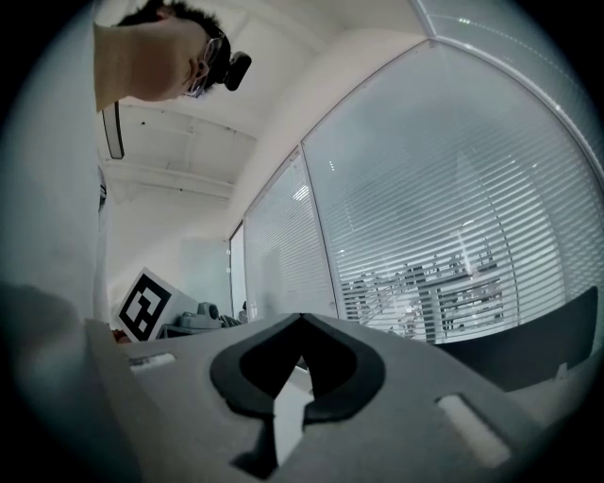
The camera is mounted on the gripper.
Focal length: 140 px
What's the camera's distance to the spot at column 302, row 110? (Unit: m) Approx. 1.025 metres.
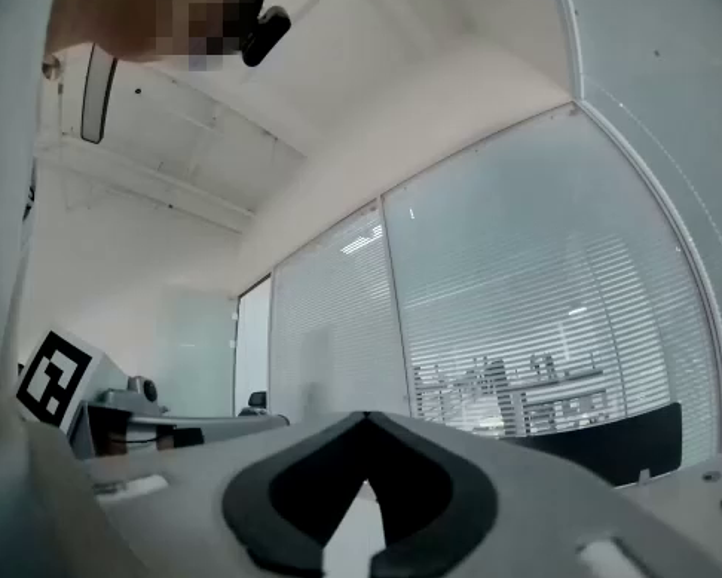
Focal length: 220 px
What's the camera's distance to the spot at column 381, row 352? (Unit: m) Approx. 1.060 metres.
